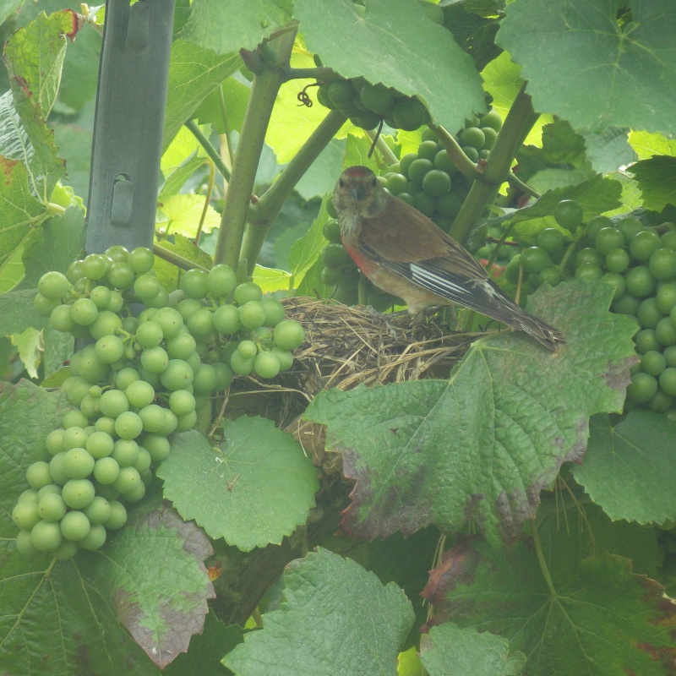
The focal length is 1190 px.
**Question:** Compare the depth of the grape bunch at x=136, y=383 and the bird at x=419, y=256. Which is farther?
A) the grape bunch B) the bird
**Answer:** B

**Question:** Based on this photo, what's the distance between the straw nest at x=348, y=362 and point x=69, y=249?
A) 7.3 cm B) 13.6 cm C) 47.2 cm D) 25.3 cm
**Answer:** B

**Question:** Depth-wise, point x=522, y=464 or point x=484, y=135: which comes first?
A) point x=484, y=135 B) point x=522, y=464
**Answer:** B

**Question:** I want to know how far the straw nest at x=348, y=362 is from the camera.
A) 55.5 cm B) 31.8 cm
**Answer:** A

